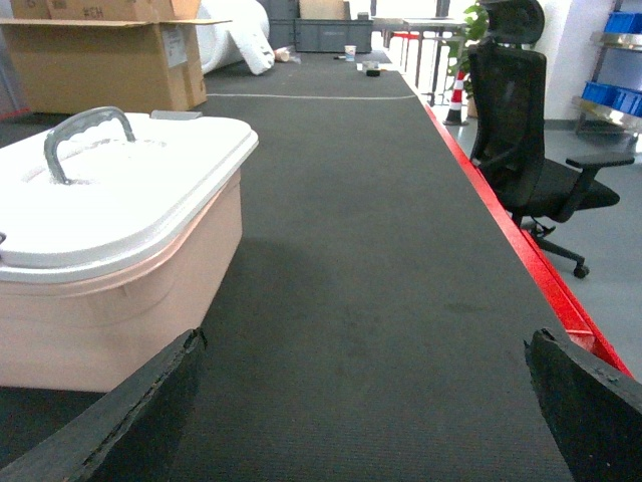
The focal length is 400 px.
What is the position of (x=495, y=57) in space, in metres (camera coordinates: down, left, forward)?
(-0.712, -0.615, 1.473)

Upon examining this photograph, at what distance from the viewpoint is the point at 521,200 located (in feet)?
5.210

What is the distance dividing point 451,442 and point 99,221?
12.12 inches

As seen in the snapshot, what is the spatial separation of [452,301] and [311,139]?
0.670 meters

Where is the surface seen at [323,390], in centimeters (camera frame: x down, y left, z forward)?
(12.4, 0.4, 35.7)

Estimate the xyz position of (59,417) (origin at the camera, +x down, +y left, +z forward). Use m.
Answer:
(0.137, 0.221, 0.330)

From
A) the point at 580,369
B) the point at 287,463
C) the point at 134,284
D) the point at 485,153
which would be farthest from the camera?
the point at 485,153

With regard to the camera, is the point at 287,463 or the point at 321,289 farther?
the point at 321,289

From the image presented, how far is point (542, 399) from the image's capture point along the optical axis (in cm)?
9.4

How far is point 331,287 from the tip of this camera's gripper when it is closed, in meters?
0.384

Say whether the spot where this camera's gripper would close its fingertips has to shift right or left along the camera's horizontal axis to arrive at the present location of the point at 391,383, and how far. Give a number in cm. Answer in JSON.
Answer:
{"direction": "right", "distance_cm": 4.9}

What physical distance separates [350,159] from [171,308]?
64.8 cm

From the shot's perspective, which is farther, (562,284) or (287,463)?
(562,284)

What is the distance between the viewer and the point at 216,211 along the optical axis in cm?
41.6

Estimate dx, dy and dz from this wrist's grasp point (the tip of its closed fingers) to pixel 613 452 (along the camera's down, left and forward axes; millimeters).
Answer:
(14, -44, -27)

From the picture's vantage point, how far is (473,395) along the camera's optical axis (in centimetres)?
35.3

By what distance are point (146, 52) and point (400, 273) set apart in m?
0.989

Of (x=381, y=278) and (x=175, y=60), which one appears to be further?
(x=175, y=60)

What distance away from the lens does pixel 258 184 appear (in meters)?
0.766

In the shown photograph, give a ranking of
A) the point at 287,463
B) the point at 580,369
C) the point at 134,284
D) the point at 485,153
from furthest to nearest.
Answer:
1. the point at 485,153
2. the point at 287,463
3. the point at 134,284
4. the point at 580,369

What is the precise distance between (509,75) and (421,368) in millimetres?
1410

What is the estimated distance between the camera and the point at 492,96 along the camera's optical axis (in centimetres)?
158.8

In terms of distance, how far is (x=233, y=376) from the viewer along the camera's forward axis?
0.369 metres

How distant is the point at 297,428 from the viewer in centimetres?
32.7

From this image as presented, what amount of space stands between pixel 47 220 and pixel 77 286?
0.216 feet

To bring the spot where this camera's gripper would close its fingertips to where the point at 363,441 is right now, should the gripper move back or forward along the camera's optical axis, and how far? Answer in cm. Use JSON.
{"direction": "forward", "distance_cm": 21.7}

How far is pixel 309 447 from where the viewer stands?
31.4 centimetres
